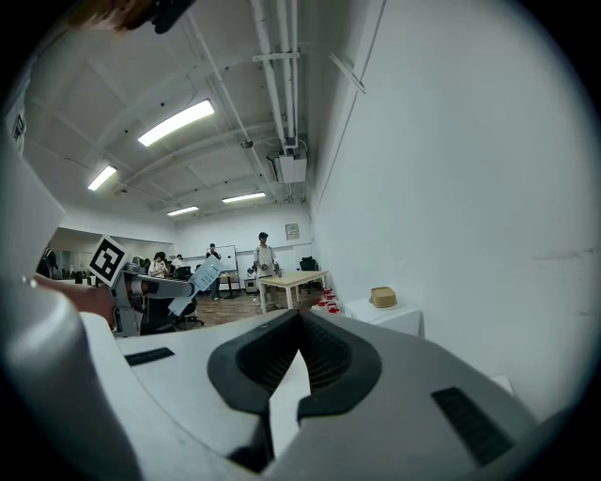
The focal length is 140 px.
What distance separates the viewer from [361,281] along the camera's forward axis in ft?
4.118

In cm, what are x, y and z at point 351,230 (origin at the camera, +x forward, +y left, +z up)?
(138.5, -54.0, 7.0)

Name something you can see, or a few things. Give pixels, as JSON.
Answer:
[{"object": "fan", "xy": [202, 275]}]

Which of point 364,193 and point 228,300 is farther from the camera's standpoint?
point 228,300

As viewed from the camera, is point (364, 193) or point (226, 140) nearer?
point (364, 193)

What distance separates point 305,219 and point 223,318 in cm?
414.3

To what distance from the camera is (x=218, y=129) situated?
2113mm

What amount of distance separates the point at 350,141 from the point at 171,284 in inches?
54.90

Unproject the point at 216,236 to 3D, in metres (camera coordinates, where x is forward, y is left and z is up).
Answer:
(5.149, 3.245, 0.049)

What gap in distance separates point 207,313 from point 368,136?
4.311m

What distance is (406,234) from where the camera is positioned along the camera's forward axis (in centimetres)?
61.2

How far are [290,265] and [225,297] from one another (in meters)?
2.528

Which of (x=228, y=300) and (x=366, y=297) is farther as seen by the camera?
(x=228, y=300)

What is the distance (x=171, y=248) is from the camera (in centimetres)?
494.0

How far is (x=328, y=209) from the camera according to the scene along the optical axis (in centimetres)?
229.6

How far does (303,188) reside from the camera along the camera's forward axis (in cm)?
445.2

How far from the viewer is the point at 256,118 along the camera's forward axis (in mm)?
2164

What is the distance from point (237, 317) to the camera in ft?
8.972
